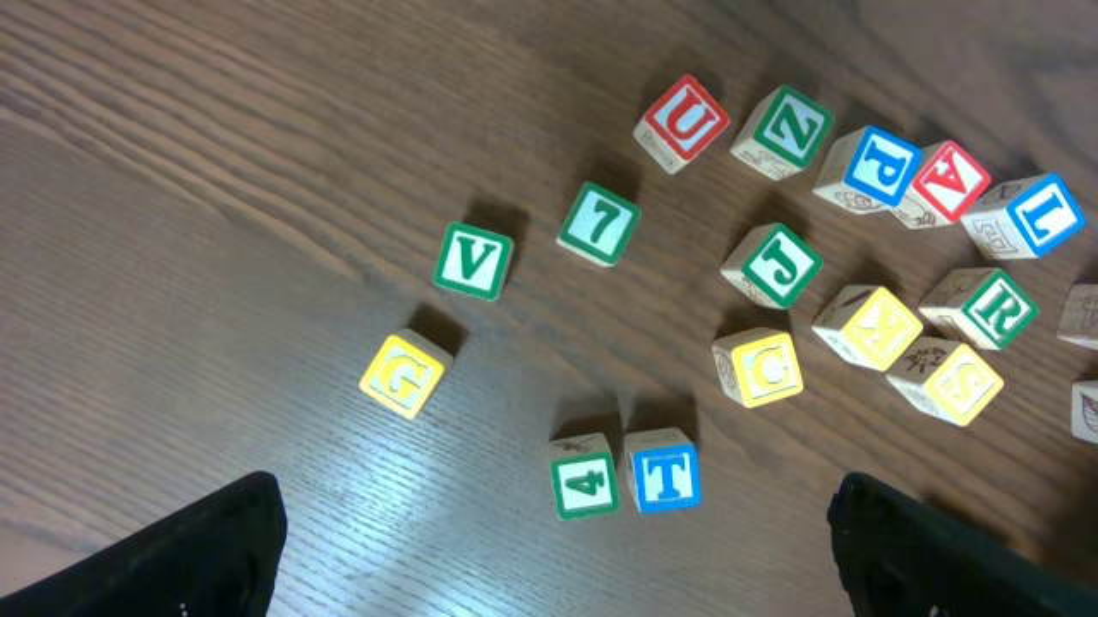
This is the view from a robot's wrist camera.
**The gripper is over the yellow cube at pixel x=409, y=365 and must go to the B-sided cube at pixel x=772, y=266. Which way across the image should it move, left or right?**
right

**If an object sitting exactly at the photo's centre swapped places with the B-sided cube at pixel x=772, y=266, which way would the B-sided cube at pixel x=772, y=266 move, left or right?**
left

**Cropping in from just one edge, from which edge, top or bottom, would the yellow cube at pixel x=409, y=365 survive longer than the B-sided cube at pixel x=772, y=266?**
top

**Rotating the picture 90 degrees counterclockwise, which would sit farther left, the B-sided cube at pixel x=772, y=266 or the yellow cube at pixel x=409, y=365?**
the B-sided cube

